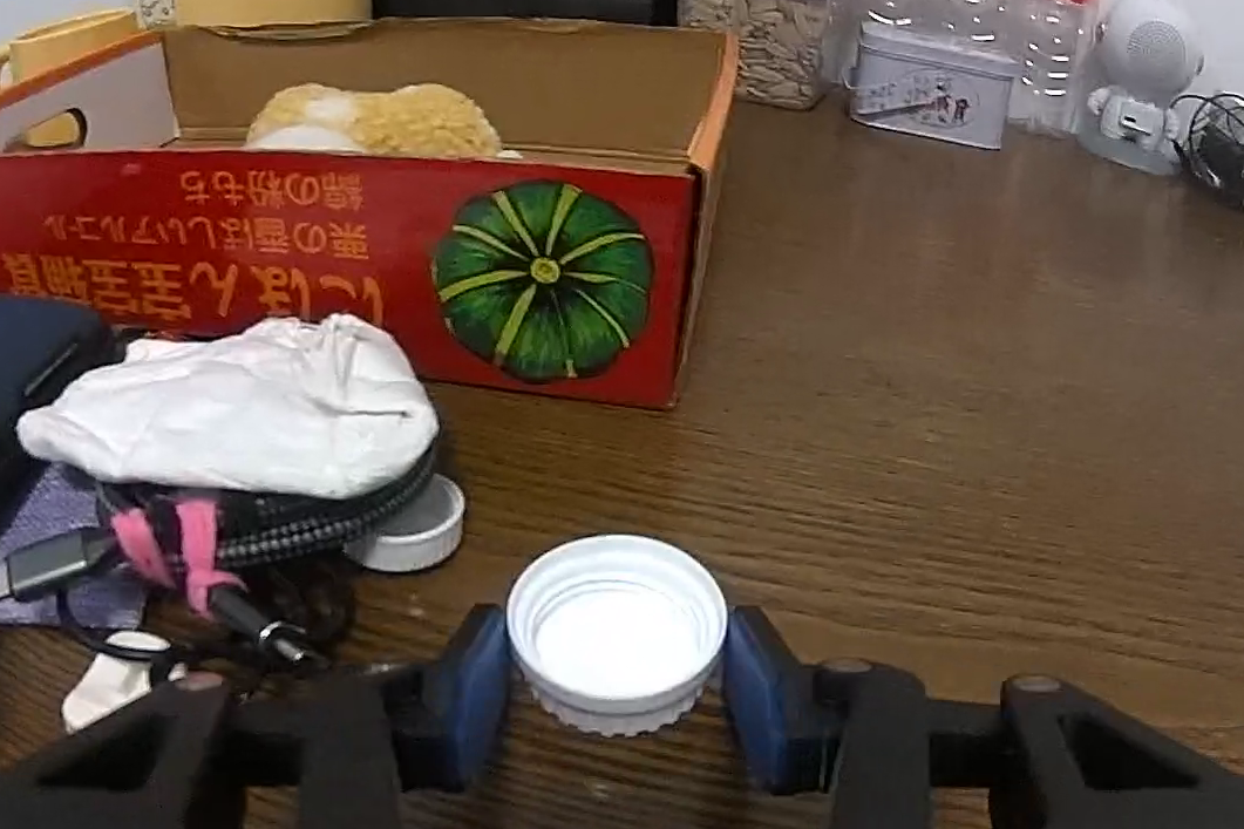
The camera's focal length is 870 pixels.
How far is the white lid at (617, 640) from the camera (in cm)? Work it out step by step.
Real size ~ 3.4 cm
Opposite edges: (617, 535), (617, 734)
Size in pixels = 734 - 535 = 199 px
Distance = focal length * real size / size in pixels = 870 * 3.4 / 199 = 14.9 cm
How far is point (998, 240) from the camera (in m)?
0.380
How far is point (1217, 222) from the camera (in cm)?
46.7
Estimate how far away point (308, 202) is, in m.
0.220
